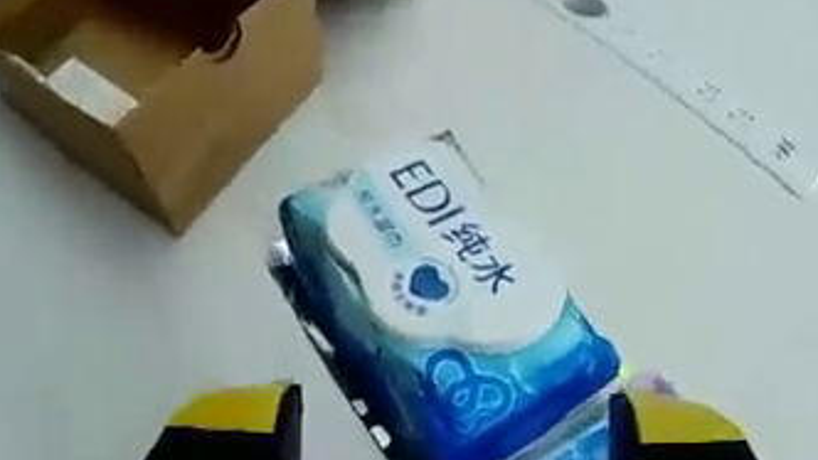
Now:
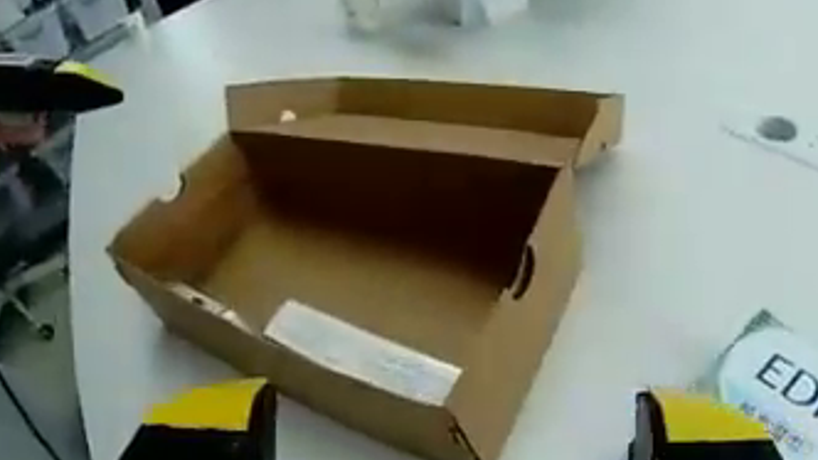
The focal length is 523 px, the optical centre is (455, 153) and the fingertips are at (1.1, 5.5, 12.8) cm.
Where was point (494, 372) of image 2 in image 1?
[178, 120]
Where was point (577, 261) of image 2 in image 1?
[318, 64]
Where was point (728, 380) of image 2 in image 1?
[364, 169]
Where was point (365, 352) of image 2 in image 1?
[102, 97]
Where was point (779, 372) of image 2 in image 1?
[415, 176]
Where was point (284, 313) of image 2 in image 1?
[65, 68]
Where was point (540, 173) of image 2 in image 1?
out of view
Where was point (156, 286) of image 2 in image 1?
out of view
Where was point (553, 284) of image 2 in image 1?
[274, 70]
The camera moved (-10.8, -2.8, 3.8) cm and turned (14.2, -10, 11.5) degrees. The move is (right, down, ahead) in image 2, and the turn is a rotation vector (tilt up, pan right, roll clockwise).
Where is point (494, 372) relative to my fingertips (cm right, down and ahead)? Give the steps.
In image 1: (178, 120)
Lens distortion: too large to triangulate
Depth ~ 21.0 cm
Right of the camera ~ 1.7 cm
Down from the camera ~ 9.4 cm
From the fingertips = (right, down, depth) - fingertips = (1.7, 9.4, 21.0) - (1.1, 5.5, 12.8) = (0.6, 3.9, 8.2) cm
Is that point where the fingertips would close? no
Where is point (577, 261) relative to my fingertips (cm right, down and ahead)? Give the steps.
In image 1: (318, 64)
Lens distortion: small
Corrected for the turn = (318, 64) rotated by (-14.2, 10, -11.5) degrees = (411, 214)
Parallax in x = 411 - 577 = -166 px
Pixels from centre = 411 - 455 = -44 px
Depth = (focal length * move right - pixels from centre * move ahead) / parallax = (523 * (-10.8) - (-44) * 3.8) / (-166) = (-5648.4 - (-167.2)) / (-166) = -5481.2 / (-166) = 33.0 cm
Right of the camera ~ 8.0 cm
Down from the camera ~ 7.1 cm
From the fingertips = (right, down, depth) - fingertips = (8.0, 7.1, 33.0) - (1.1, 5.5, 12.8) = (6.9, 1.6, 20.2) cm
Is that point where the fingertips would close? no
